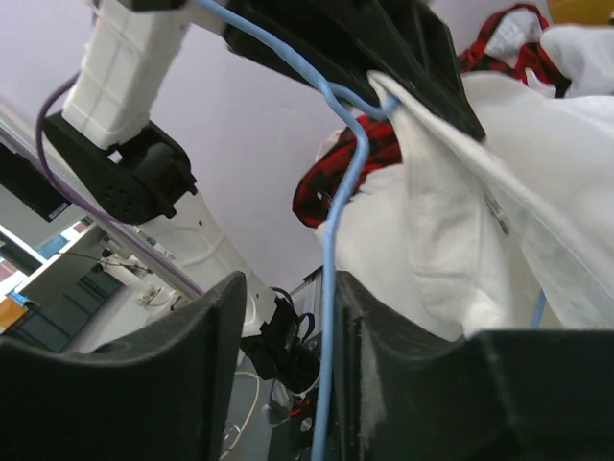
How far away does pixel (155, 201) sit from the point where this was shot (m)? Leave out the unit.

0.389

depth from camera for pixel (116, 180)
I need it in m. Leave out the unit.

0.361

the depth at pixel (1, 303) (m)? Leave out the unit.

2.197

